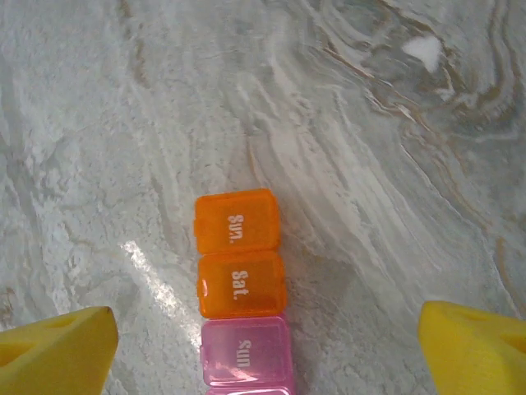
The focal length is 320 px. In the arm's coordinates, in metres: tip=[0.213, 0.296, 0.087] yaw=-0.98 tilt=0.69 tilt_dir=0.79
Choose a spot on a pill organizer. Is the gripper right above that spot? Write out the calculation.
Pill organizer: at (238, 284)
Going straight down, the gripper lands at: (286, 303)
Offset right in the image ≈ -0.021 m
Offset up in the image ≈ 0.009 m
Image right, in the arm's axes = (cos(yaw), sin(yaw)) = (cos(-0.98), sin(-0.98)) = (0.557, -0.830)
Image up, in the arm's axes = (-sin(yaw), cos(yaw)) = (0.830, 0.557)
Move = offset right × image right + offset up × image up = -0.021 × (0.557, -0.830) + 0.009 × (0.830, 0.557) = (-0.004, 0.022) m
New position = tip + move = (0.213, 0.296) + (-0.004, 0.022) = (0.209, 0.318) m
Distance to move = √((-0.004)² + 0.022²) = 0.022 m
Lined up (within 0.02 m)? 0.022 ≥ 0.02, so no
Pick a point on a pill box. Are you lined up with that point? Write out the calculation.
Pill box: at (236, 221)
Going straight down, the gripper lands at: (286, 303)
Offset right in the image ≈ -0.022 m
Offset up in the image ≈ 0.038 m
Image right, in the arm's axes = (cos(yaw), sin(yaw)) = (cos(-0.98), sin(-0.98)) = (0.557, -0.830)
Image up, in the arm's axes = (-sin(yaw), cos(yaw)) = (0.830, 0.557)
Move = offset right × image right + offset up × image up = -0.022 × (0.557, -0.830) + 0.038 × (0.830, 0.557) = (0.019, 0.039) m
New position = tip + move = (0.213, 0.296) + (0.019, 0.039) = (0.232, 0.335) m
Distance to move = √(0.019² + 0.039²) = 0.043 m
Lined up (within 0.02 m)? 0.043 ≥ 0.02, so no
